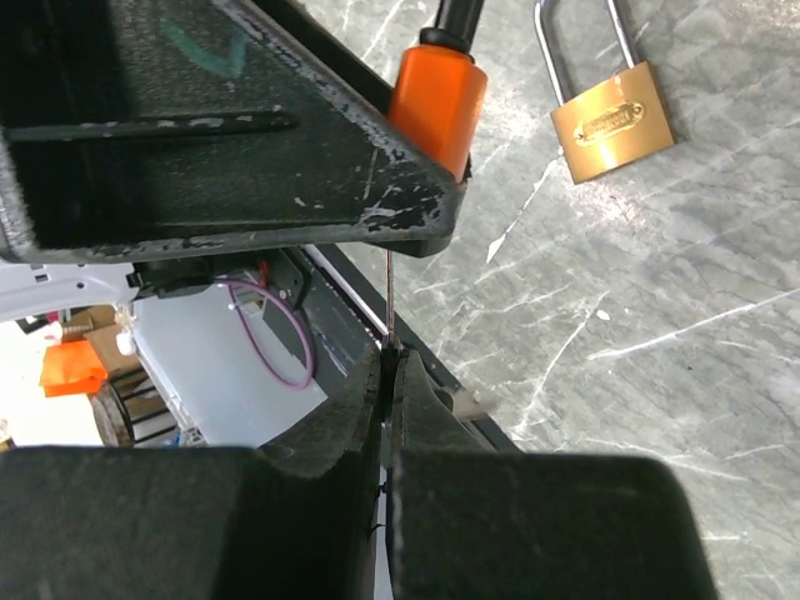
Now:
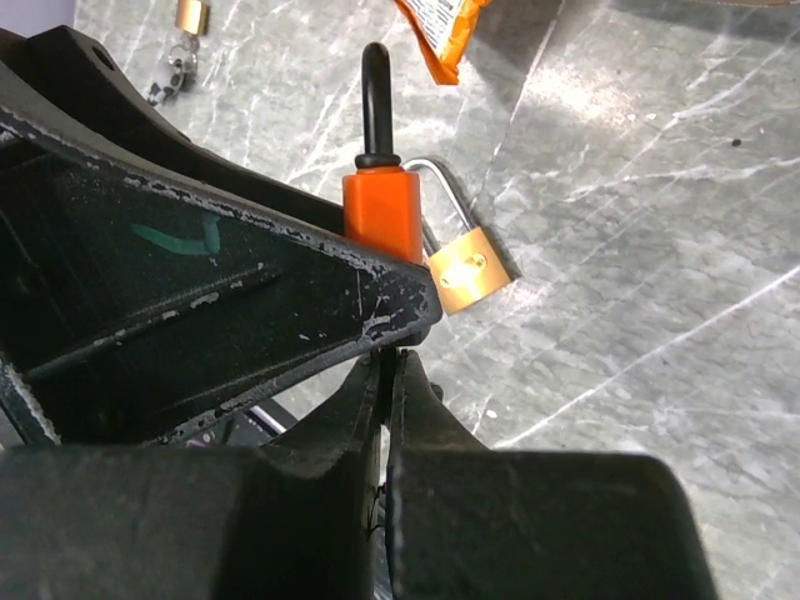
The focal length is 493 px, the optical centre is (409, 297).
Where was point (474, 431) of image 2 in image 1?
[576, 333]
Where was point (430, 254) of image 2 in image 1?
[566, 99]
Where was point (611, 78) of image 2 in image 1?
out of view
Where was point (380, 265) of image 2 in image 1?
moved
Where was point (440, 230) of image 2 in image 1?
[586, 69]
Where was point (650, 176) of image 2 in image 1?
out of view
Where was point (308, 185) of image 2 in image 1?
[425, 5]
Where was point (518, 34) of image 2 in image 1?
out of view
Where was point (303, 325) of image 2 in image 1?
moved
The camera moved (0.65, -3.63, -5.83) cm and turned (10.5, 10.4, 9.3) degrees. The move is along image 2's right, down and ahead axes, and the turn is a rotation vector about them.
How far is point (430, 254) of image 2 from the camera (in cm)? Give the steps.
In image 1: (566, 99)
Lens distortion: small
With the camera's turn undone = (566, 99) rotated by (-10.5, -10.4, -9.3) degrees = (442, 189)
Disparity in y = 189 − 254 = -65 px
Pixels from centre = 189 − 297 = -108 px
Depth = (focal length × move down − pixels from centre × move ahead) / disparity = (493 × (-3.63) − (-108) × (-5.83)) / (-65) = (-1789.59 − 629.64) / (-65) = -2419.23 / (-65) = 37.2 cm
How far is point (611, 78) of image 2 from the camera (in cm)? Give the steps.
In image 1: out of view, so can't triangulate
Depth ≈ 29.2 cm
